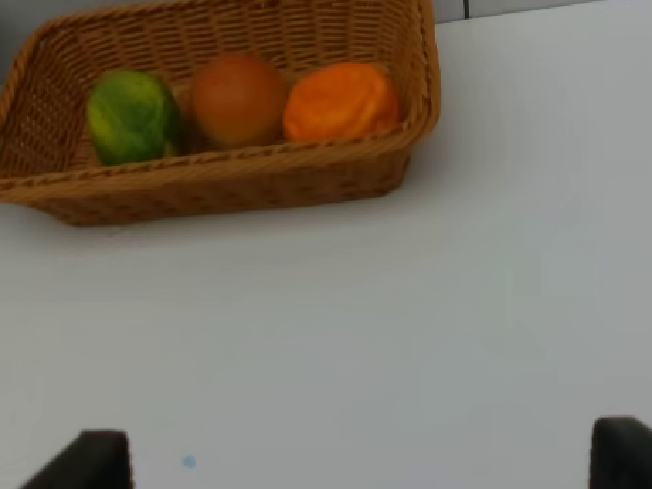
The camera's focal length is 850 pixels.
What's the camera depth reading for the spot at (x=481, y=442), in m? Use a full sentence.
The spot at (x=481, y=442) sits 0.417 m from the camera.
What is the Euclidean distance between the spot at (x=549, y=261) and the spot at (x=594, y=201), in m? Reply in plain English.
Straight-line distance, the spot at (x=549, y=261) to the spot at (x=594, y=201): 0.055 m.
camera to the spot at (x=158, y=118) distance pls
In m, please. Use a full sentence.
The spot at (x=158, y=118) appears at a camera distance of 0.546 m.
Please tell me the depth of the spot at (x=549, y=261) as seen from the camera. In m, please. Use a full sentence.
The spot at (x=549, y=261) appears at a camera distance of 0.488 m.
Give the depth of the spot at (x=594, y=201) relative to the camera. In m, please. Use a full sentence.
The depth at the spot at (x=594, y=201) is 0.513 m.
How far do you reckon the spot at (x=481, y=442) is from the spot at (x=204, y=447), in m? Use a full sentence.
The straight-line distance between the spot at (x=481, y=442) and the spot at (x=204, y=447) is 0.140 m.
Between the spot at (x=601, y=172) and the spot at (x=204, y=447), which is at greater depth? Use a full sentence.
Between the spot at (x=601, y=172) and the spot at (x=204, y=447), the greater distance from the camera belongs to the spot at (x=601, y=172).
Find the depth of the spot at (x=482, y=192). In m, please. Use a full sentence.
The distance from the camera to the spot at (x=482, y=192) comes out to 0.534 m.
